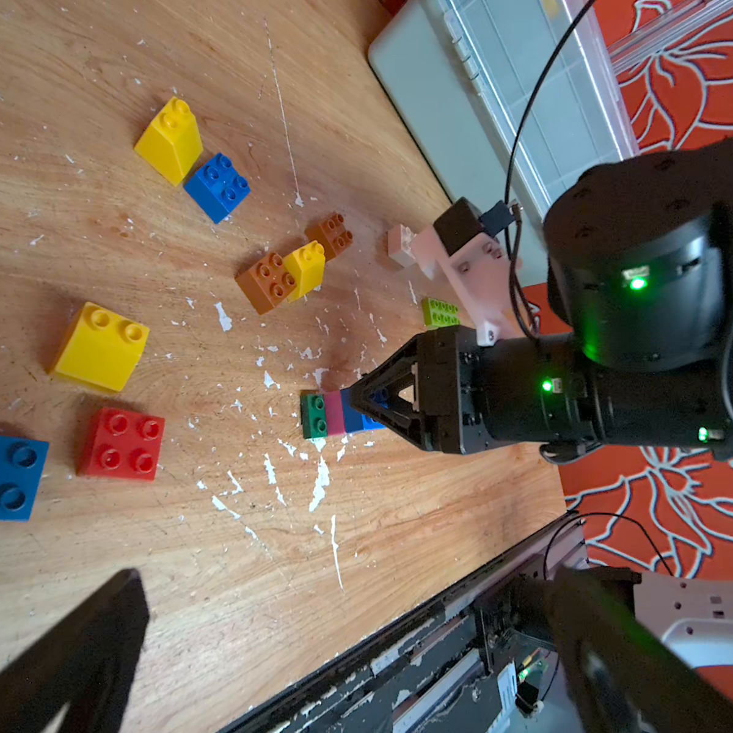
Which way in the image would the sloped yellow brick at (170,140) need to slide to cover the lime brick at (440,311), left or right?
right
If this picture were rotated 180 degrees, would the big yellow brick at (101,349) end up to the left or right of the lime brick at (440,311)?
right
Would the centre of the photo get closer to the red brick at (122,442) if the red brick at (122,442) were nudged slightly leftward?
no
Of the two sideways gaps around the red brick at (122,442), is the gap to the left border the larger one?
no
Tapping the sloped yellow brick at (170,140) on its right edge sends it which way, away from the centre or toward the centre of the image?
away from the centre
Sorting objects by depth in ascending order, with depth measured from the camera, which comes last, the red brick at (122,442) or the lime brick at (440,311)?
the lime brick
